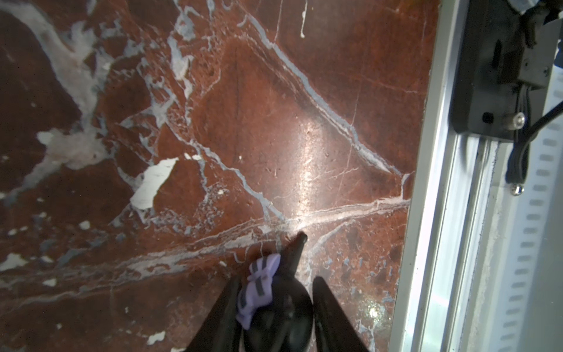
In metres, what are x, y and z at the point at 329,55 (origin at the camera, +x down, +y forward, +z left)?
(-0.060, 0.105, -0.026)

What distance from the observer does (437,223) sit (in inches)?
5.42

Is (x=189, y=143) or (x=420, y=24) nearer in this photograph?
(x=189, y=143)

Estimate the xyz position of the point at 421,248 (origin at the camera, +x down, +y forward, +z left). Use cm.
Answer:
(4.7, 13.7, -9.8)

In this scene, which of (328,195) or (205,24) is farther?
(328,195)

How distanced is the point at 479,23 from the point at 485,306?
19.0 cm

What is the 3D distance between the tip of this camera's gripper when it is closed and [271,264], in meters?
0.011

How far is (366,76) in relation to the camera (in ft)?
0.367

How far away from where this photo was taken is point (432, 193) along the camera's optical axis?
0.134m

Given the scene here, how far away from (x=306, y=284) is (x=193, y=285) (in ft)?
0.206

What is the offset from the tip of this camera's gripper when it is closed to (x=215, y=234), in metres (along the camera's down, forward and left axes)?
(-0.022, 0.007, 0.033)

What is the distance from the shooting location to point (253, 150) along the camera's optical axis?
0.333 feet

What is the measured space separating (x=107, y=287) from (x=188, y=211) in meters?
0.048

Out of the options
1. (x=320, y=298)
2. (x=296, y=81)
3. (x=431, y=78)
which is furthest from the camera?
(x=431, y=78)

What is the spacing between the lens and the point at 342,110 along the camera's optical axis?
0.111m

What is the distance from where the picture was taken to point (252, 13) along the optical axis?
94 mm

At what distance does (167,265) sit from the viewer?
0.098 m

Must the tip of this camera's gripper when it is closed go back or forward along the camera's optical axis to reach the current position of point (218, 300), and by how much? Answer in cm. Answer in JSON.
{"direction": "back", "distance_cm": 1.8}

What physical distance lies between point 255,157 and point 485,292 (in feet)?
0.666

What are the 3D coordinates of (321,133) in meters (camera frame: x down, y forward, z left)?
(-0.022, 0.109, -0.023)

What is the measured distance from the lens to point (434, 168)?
13.2 centimetres

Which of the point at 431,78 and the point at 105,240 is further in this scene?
the point at 431,78

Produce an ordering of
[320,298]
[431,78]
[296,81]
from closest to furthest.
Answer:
1. [320,298]
2. [296,81]
3. [431,78]

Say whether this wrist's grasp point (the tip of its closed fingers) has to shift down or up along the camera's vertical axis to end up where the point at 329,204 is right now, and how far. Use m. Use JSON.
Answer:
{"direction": "up", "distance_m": 0.035}

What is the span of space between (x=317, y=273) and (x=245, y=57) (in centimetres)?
11.8

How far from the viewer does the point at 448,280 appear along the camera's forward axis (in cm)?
14.6

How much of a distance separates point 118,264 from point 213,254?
0.043 metres
